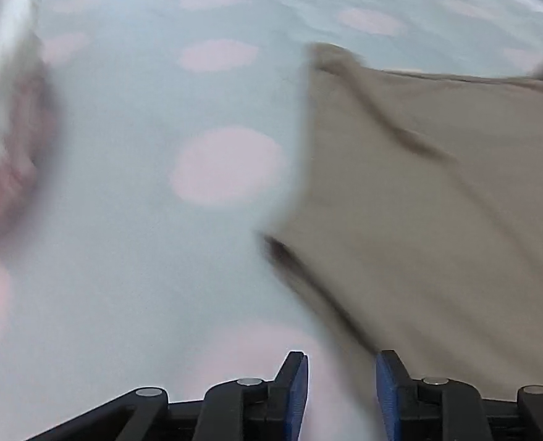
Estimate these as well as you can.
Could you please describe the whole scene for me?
A piece of tan cloth, which looks like a garment, lies with folded edges on a pale blue-grey surface with pink dots. A blurry white and pinkish object is partly visible at the left edge. The dark fingers of a gripper reach in from the bottom.
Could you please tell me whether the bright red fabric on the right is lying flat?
The fabric on the right is tan, not bright red.
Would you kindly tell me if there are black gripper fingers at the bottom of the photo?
Yes, there are.
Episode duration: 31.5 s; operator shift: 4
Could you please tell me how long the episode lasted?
The episode lasted 31.5 s.
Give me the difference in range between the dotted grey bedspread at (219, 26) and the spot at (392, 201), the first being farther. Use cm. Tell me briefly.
Just about 17.9 centimetres.
